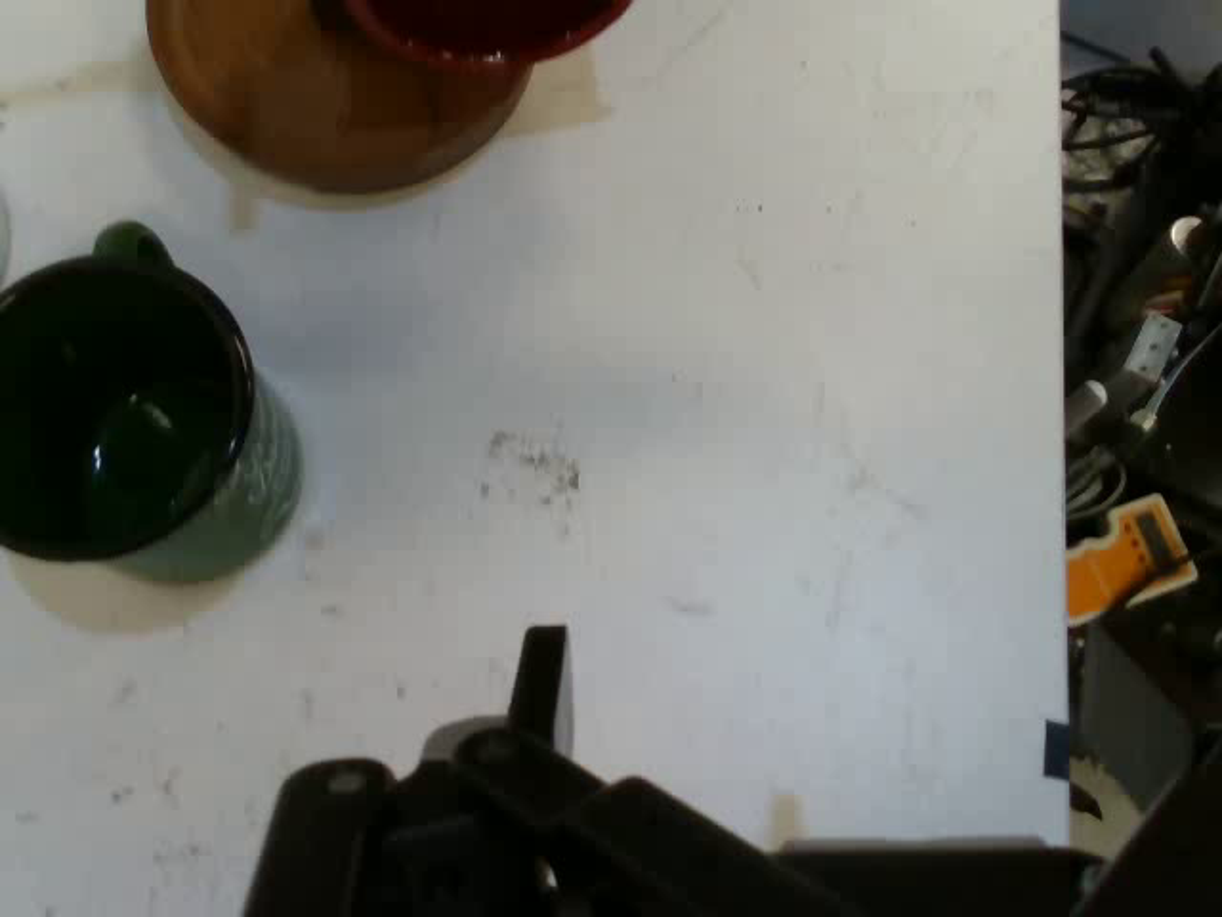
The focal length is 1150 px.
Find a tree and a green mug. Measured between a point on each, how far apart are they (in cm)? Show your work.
Tree: at (327, 98), depth: about 43.2 cm
Green mug: at (134, 430), depth: about 41.1 cm
Offset in the image plane: about 13.9 cm
Depth offset = 43.2 - 41.1 = 2.1 cm
Total distance = sqrt(offset in the image plane^2 + depth offset^2) = sqrt(13.9^2 + 2.1^2) = 14.1 cm
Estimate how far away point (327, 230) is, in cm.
43.3
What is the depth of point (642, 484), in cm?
40.5
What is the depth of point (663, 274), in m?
0.42
